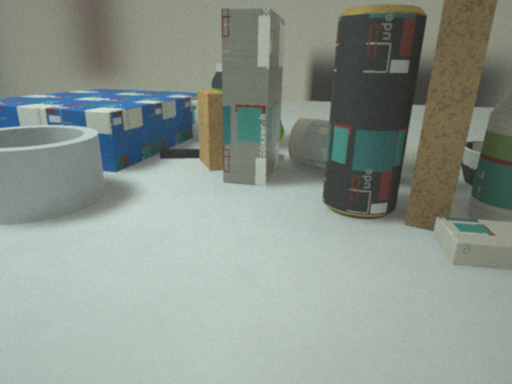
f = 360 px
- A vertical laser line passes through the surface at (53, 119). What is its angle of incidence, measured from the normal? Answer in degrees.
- 90 degrees
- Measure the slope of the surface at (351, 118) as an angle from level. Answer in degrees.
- 90 degrees
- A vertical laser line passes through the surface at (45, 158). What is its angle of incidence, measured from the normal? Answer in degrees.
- 90 degrees
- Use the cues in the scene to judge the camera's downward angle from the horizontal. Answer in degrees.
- 20 degrees
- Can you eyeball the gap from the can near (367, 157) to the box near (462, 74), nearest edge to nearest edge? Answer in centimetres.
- 0.9 centimetres
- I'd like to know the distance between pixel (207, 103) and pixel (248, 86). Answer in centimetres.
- 5.9 centimetres
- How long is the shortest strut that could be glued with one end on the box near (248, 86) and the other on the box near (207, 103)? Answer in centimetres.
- 0.7 centimetres
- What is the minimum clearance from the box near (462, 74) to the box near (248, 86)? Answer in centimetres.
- 11.7 centimetres
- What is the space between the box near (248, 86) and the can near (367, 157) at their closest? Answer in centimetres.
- 5.5 centimetres
